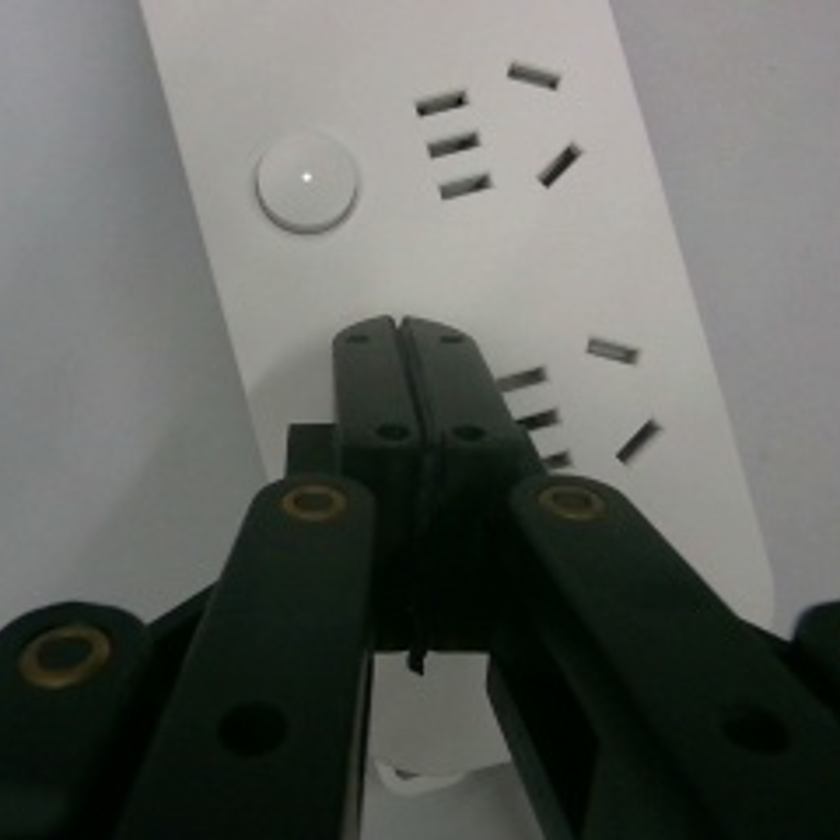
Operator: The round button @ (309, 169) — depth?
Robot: 11.0 cm.
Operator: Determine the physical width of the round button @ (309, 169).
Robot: 1.5 cm.
